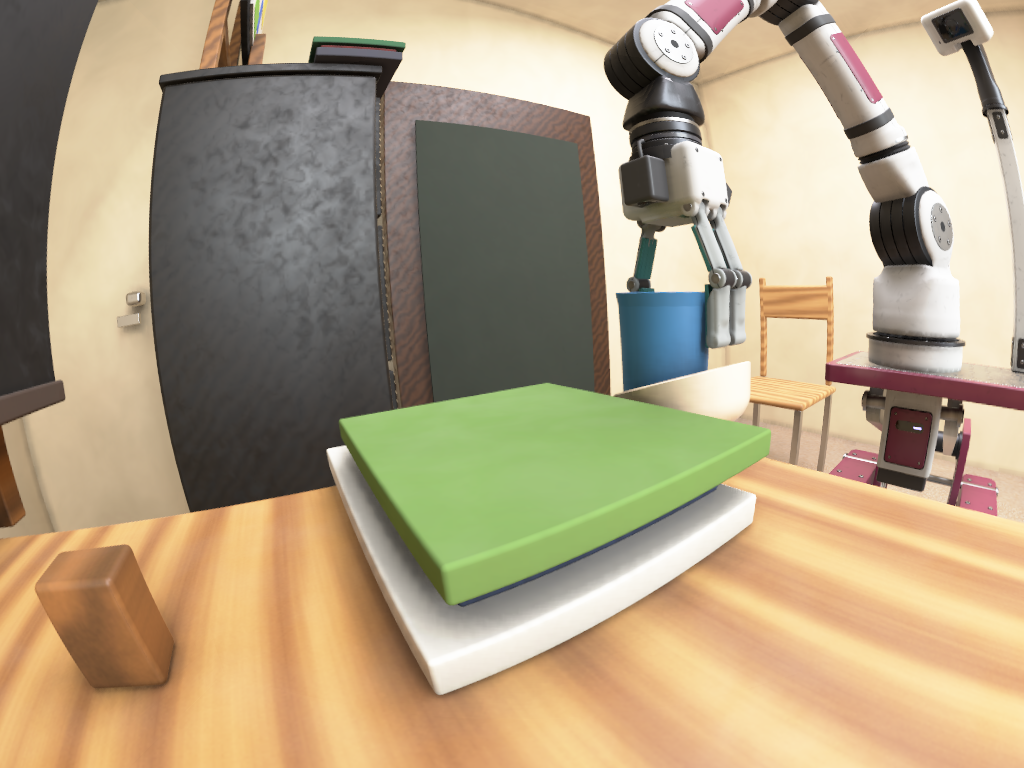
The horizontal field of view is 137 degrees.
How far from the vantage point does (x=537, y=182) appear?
5.944 feet

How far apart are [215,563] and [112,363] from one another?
1.653m

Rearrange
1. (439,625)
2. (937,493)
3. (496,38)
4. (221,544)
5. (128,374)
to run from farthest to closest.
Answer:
(496,38), (937,493), (128,374), (221,544), (439,625)

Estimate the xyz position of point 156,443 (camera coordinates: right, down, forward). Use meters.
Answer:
(-1.377, 0.230, 1.240)

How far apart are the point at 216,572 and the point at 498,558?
17.2 cm

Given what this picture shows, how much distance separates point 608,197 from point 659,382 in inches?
85.99

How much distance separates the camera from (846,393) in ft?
6.880

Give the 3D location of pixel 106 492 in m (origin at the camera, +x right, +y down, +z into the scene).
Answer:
(-1.628, 0.436, 1.122)

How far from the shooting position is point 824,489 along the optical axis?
0.712ft

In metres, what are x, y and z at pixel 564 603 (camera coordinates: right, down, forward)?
(0.018, 0.077, 0.135)

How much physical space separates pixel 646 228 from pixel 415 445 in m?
0.269

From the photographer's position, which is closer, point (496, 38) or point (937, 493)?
point (937, 493)

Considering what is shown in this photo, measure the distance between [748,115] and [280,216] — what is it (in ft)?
10.010

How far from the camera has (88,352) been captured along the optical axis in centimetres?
105.3

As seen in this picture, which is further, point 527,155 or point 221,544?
point 527,155

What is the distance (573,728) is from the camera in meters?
0.097

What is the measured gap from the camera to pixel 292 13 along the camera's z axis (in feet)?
3.975

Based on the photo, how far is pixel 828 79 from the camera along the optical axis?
1.143 feet

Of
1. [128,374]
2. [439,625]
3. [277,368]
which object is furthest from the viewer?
[128,374]

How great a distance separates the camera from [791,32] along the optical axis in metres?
0.340

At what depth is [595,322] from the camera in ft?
6.875

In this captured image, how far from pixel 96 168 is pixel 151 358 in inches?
33.06
